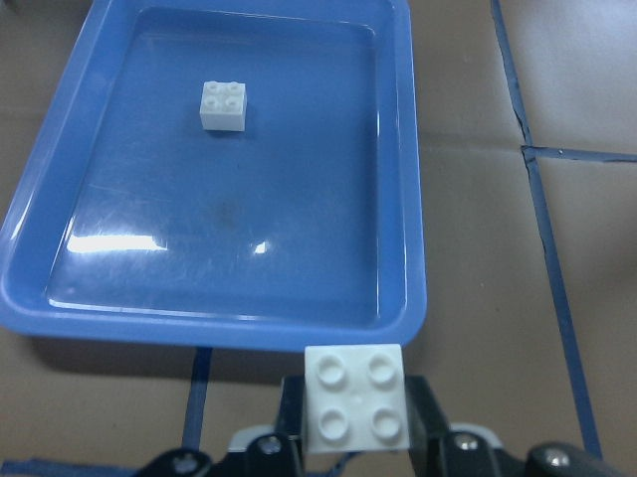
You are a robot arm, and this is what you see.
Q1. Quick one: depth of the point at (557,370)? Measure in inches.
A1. Its depth is about 11.6 inches.

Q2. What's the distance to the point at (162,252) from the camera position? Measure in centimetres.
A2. It's 31.3 centimetres away.

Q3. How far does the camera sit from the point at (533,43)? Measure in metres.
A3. I'd say 0.437 metres.

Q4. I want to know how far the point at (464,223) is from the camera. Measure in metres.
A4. It's roughly 0.341 metres from the lens.

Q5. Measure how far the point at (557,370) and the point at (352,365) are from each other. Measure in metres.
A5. roughly 0.209 metres

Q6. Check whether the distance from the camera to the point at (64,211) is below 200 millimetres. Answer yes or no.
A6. no

